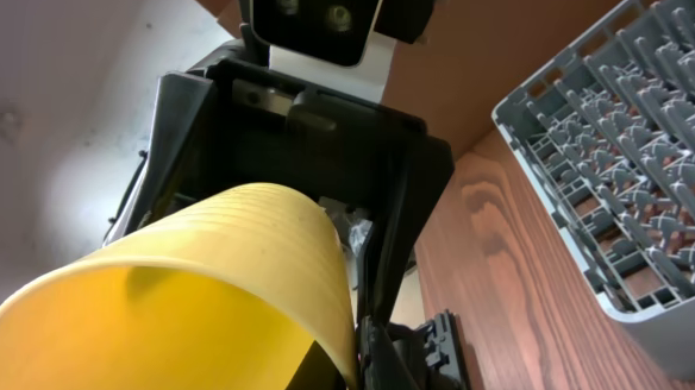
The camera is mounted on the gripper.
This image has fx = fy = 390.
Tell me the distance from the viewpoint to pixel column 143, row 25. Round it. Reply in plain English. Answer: Pixel column 143, row 25 sits about 225 centimeters away.
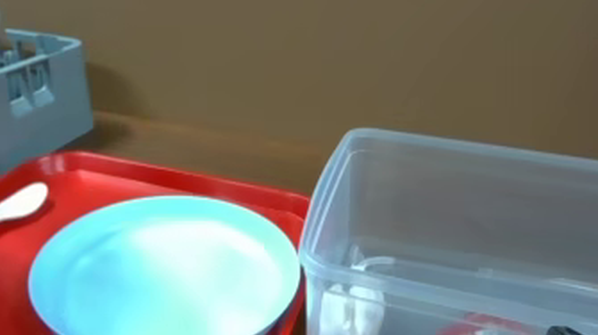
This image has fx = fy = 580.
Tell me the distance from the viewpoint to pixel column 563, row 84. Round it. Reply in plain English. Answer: Pixel column 563, row 84 sits about 55 centimeters away.
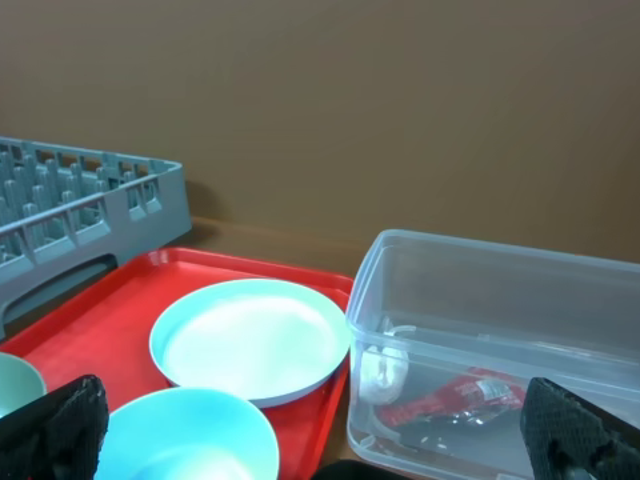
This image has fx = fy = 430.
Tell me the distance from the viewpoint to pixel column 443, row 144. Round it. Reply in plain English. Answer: Pixel column 443, row 144 sits about 56 centimeters away.
